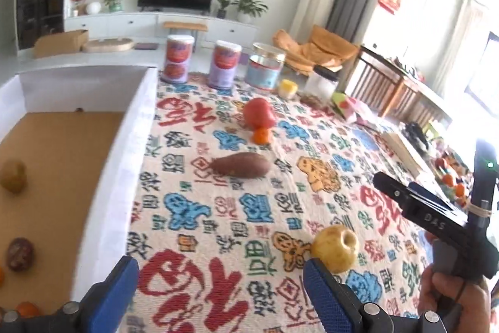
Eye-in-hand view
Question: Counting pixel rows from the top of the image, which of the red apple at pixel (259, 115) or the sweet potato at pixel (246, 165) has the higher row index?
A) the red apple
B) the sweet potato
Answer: B

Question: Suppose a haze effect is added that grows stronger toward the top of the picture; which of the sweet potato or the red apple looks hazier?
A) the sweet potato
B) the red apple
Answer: B

